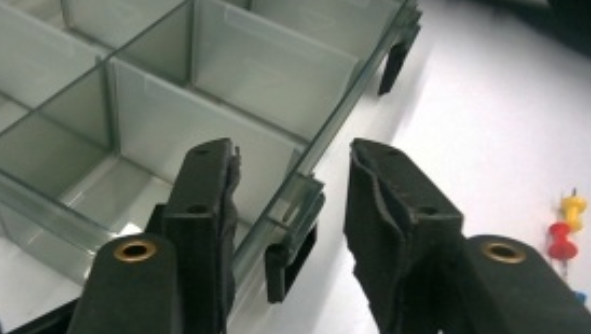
<question>how much farther is point (339,156) compared to point (257,175)
(Unit: m) Tell me briefly.</question>
<answer>Roughly 0.050m farther from the camera.</answer>
<question>How far does point (559,179) sit from point (322,289), in m? Tell me briefly.</question>
<answer>Estimated: 0.130m.</answer>
<question>nearer the camera? point (559,179) or point (264,44)
Tell me briefly.</question>
<answer>Going with point (264,44).</answer>
<question>How far into the scene is point (410,233), counting from the camera, in m? Tell me briefly.</question>
<answer>0.075m from the camera.</answer>
<question>Any idea how far point (339,156) is from point (257,175), in m? Answer in a sentence.</question>
<answer>The distance is about 0.058m.</answer>
<question>0.11m — is point (249,33) closer than that to the camera?</question>
<answer>nope</answer>
<question>Tell me the distance from the viewpoint to point (322,289). (Unit: m) Answer in a sentence.</question>
<answer>It's roughly 0.147m from the lens.</answer>
<question>From point (410,233), how far is point (264,44), in m? Tell me briefly.</question>
<answer>Close to 0.111m.</answer>
